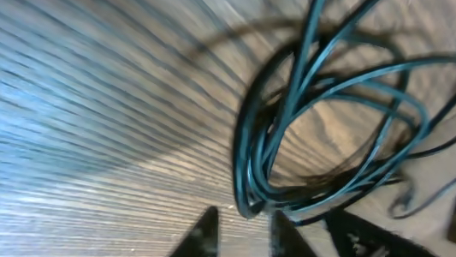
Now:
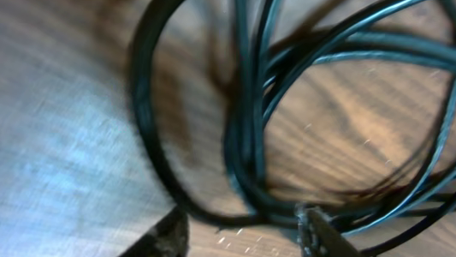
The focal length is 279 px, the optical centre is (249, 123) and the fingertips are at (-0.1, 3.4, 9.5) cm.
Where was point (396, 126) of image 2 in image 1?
[352, 131]
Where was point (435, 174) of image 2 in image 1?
[374, 162]
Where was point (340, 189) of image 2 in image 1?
[307, 175]
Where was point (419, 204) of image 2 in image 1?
[360, 184]
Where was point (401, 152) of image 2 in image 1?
[351, 147]
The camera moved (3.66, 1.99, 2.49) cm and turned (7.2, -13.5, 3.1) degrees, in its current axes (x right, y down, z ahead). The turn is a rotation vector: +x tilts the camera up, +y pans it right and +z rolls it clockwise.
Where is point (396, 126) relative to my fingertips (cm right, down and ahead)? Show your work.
In image 1: (352, 131)
Lens distortion: small
Without the rotation = (352, 131) rotated by (-7.2, 13.5, -3.1) degrees = (439, 162)
Shift in x = 439 - 396 = 43 px
Pixels from centre = 439 - 249 = 190 px
Depth = (focal length * move right - pixels from centre * move ahead) / shift = (279 * 3.66 - 190 * 2.49) / 43 = (1021.14 - 473.1) / 43 = 548.04 / 43 = 12.7 cm
Right of the camera = (x - centre x) * depth / focal length = (396 - 249) * 12.7 / 279 = 6.7 cm
Down from the camera = (y - centre y) * depth / focal length = (126 - 123) * 12.7 / 279 = 0.1 cm
Offset = (right, down, depth) - fingertips = (6.7, 0.1, 12.7) - (-0.1, 3.4, 9.5) = (6.8, -3.3, 3.2) cm
If I closed now, would that point be between the fingertips? no
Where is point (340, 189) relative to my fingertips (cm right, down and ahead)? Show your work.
In image 1: (307, 175)
Lens distortion: small
Without the rotation = (307, 175) rotated by (-7.2, 13.5, -3.1) degrees = (388, 213)
Shift in x = 388 - 340 = 48 px
Pixels from centre = 388 - 249 = 139 px
Depth = (focal length * move right - pixels from centre * move ahead) / shift = (279 * 3.66 - 139 * 2.49) / 48 = (1021.14 - 346.11) / 48 = 675.03 / 48 = 14.1 cm
Right of the camera = (x - centre x) * depth / focal length = (340 - 249) * 14.1 / 279 = 4.6 cm
Down from the camera = (y - centre y) * depth / focal length = (189 - 123) * 14.1 / 279 = 3.3 cm
Offset = (right, down, depth) - fingertips = (4.6, 3.3, 14.1) - (-0.1, 3.4, 9.5) = (4.7, -0.1, 4.6) cm
If I closed now, would that point be between the fingertips? no
